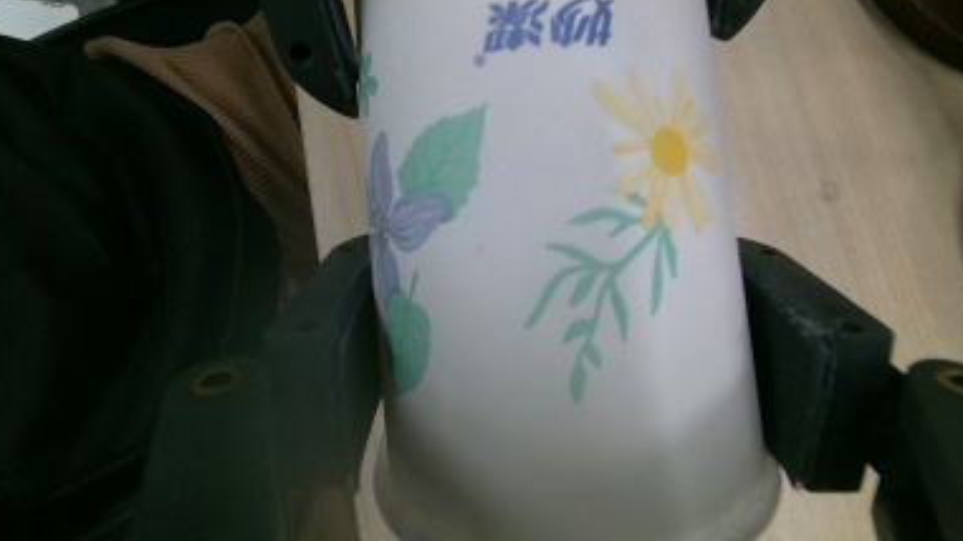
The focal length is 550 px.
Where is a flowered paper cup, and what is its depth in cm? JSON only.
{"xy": [572, 410], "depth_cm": 5.4}
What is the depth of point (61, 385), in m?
0.191
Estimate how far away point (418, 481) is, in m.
0.061
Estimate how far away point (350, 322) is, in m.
0.066
